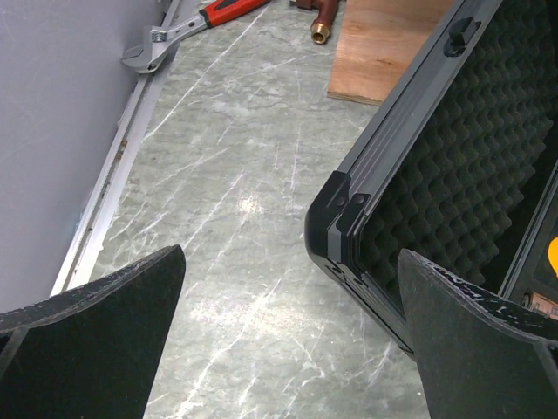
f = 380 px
Query: Is distance camera to the point at (500, 375) smaller than 10 centimetres? Answer yes or no.
Result: yes
Query: The point at (554, 78) is less than 15 centimetres from camera, true? Answer yes or no.
Result: no
Query: How far does the point at (59, 183) lie from the point of view of this shot (cm)? Roughly is fine.
Result: It's about 44 centimetres away.
Query: Which sits in front relative to the camera, the point at (83, 56) or the point at (55, 388)?
Result: The point at (55, 388) is the nearer one.
